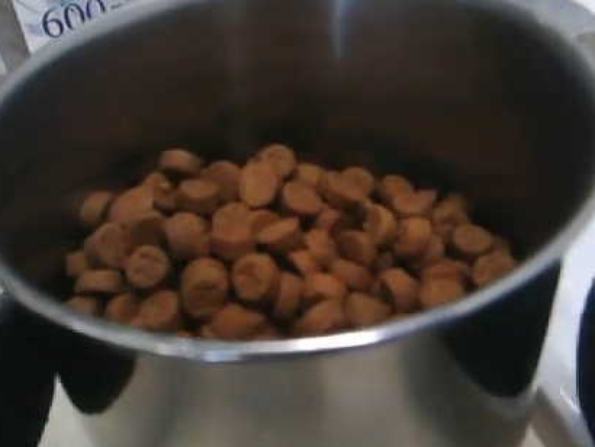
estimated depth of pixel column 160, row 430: 3.2 inches.
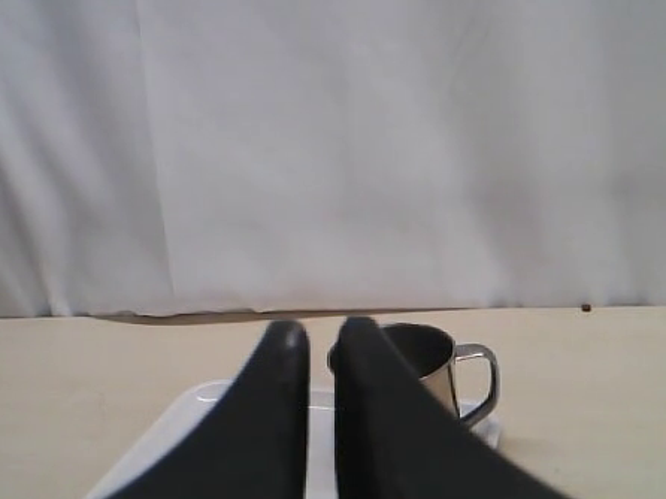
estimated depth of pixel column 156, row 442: 22.2 inches.
